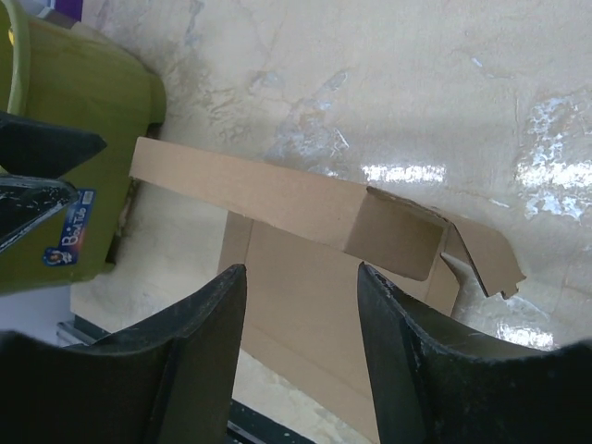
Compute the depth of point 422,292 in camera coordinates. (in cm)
27.1cm.

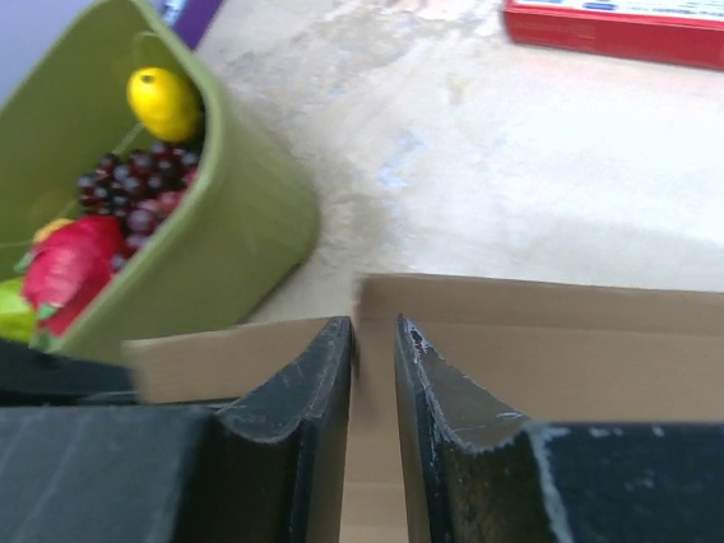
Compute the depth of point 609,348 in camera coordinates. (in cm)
20.5cm.

